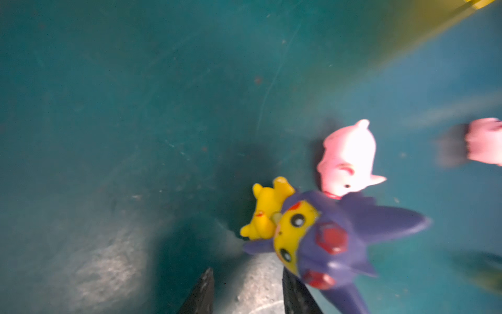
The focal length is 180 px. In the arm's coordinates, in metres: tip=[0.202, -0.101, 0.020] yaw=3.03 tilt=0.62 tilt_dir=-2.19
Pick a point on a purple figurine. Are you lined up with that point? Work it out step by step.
Purple figurine: pixel (326, 230)
Spot straight below the gripper: (239, 266)
Error right in the image: about 0.015 m
Error up in the image: about 0.030 m
Image right, in the arm's axes = (cos(yaw), sin(yaw)) = (cos(3.03), sin(3.03)) = (-0.994, 0.111)
Image up, in the arm's axes = (-sin(yaw), cos(yaw)) = (-0.111, -0.994)
Move = error right * image right + error up * image up = 0.015 * (-0.994, 0.111) + 0.030 * (-0.111, -0.994) = (-0.018, -0.028) m
New position = tip + move = (0.202, -0.101) + (-0.018, -0.028) = (0.184, -0.129) m
Distance to move = sqrt((-0.018)^2 + (-0.028)^2) = 0.033 m
Lined up (within 0.02 m)? 0.033 >= 0.02, so no
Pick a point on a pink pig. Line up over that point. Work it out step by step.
Pink pig: pixel (346, 165)
Spot straight below the gripper: (239, 266)
Error right in the image: about 0.060 m
Error up in the image: about 0.055 m
Image right, in the arm's axes = (cos(yaw), sin(yaw)) = (cos(3.03), sin(3.03)) = (-0.994, 0.111)
Image up, in the arm's axes = (-sin(yaw), cos(yaw)) = (-0.111, -0.994)
Move = error right * image right + error up * image up = 0.060 * (-0.994, 0.111) + 0.055 * (-0.111, -0.994) = (-0.066, -0.048) m
New position = tip + move = (0.202, -0.101) + (-0.066, -0.048) = (0.136, -0.149) m
Distance to move = sqrt((-0.066)^2 + (-0.048)^2) = 0.082 m
Already lined up (within 0.02 m)? 0.082 >= 0.02, so no
